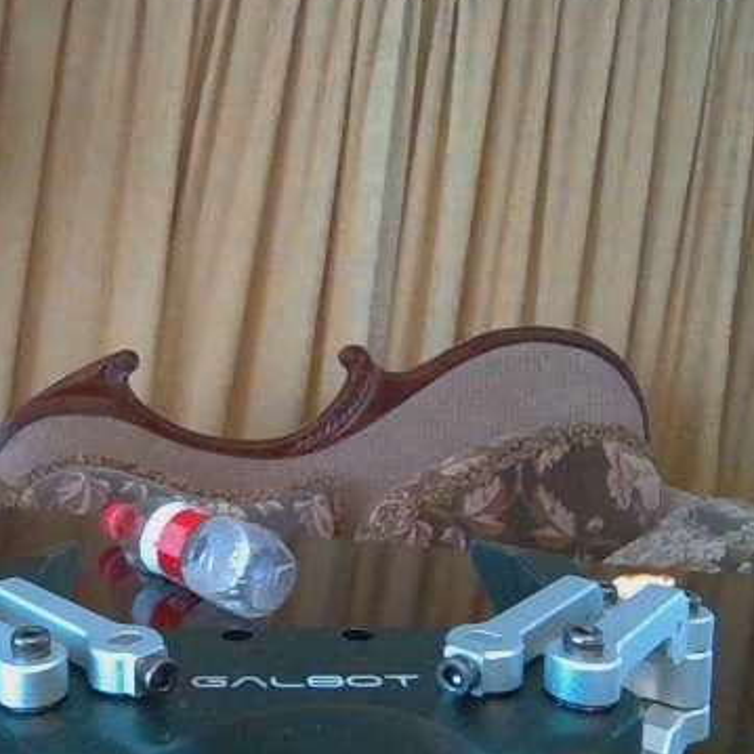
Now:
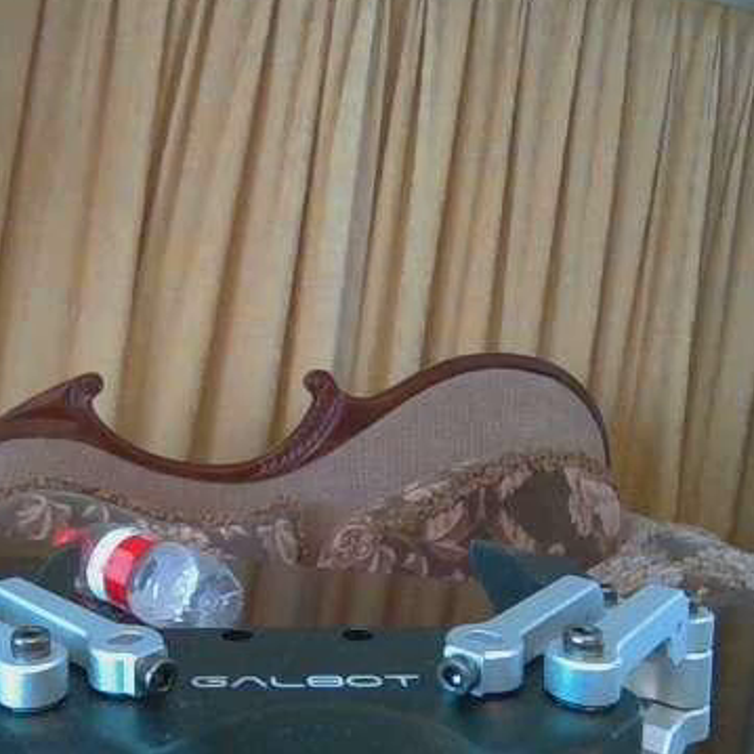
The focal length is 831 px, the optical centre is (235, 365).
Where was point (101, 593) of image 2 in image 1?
[155, 566]
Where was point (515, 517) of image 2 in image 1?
[553, 492]
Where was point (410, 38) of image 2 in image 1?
[444, 7]
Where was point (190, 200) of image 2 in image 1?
[221, 176]
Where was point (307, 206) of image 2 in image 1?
[340, 180]
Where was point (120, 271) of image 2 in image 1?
[153, 249]
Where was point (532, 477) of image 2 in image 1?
[570, 452]
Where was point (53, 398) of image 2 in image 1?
[89, 375]
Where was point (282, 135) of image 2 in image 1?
[314, 108]
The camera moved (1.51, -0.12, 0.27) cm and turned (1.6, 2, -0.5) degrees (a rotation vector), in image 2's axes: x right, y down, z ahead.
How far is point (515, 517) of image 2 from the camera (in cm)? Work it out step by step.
Same point in image 1: (553, 492)
Lens distortion: small
With the camera's turn undone = (553, 492) rotated by (-1.6, -2, 0.5) degrees = (520, 517)
Parallax in x = 520 - 515 = 5 px, too small to triangulate
Depth by eye: about 182.2 cm
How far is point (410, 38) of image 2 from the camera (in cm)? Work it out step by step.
Same point in image 1: (444, 7)
Lens distortion: small
With the camera's turn undone = (444, 7) rotated by (-1.6, -2, 0.5) degrees = (414, 39)
Parallax in x = 414 - 410 = 4 px, too small to triangulate
Depth by eye: about 260.9 cm
